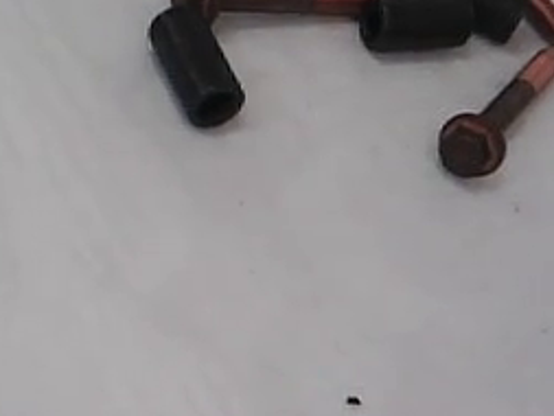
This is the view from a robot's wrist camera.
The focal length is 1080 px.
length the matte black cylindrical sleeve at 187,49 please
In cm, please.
Somewhere around 3.6 cm.
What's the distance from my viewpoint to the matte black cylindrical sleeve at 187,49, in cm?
Roughly 31.7 cm from the viewpoint.
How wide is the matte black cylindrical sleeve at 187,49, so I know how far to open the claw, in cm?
About 1.8 cm, judging by the image.
